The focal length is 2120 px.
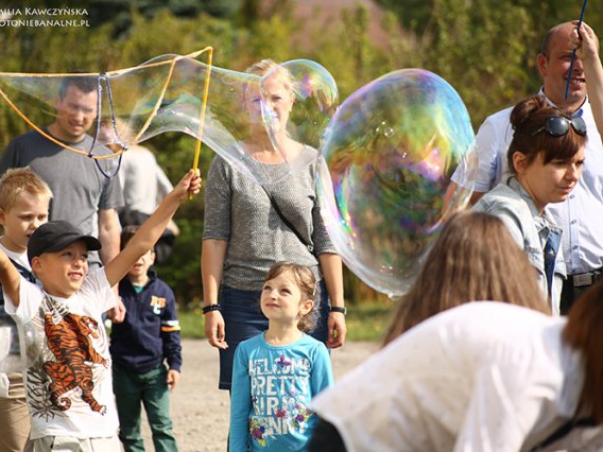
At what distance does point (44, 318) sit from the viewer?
8683 mm

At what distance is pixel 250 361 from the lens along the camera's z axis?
8901 mm

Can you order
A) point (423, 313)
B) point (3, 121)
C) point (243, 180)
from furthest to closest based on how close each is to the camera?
1. point (3, 121)
2. point (243, 180)
3. point (423, 313)

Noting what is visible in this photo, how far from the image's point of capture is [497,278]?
5.52 meters

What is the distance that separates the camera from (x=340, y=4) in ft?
232

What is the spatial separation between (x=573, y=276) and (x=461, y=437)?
4581 millimetres

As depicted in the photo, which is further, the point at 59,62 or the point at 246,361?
the point at 59,62

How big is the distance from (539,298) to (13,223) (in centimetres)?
472

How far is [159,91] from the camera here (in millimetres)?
10353

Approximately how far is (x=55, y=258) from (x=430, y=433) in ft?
13.2

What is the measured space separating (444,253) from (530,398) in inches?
38.1

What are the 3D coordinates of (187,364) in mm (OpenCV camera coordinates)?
(-1004, 1219, 18678)

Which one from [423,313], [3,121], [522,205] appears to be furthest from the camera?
[3,121]

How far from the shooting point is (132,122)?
33.6 ft

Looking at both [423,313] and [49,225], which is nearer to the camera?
[423,313]

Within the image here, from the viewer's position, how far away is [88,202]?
11.3 m

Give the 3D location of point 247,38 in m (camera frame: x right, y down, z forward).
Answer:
(-1.19, -4.15, 47.00)

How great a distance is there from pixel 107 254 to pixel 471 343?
7.07 m

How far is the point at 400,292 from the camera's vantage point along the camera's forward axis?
26.1 ft

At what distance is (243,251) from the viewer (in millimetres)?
9735

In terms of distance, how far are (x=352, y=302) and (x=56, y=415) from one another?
1903cm

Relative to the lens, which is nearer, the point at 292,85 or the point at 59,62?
the point at 292,85

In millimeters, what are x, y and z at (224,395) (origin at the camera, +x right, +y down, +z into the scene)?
(-584, 1285, 16120)
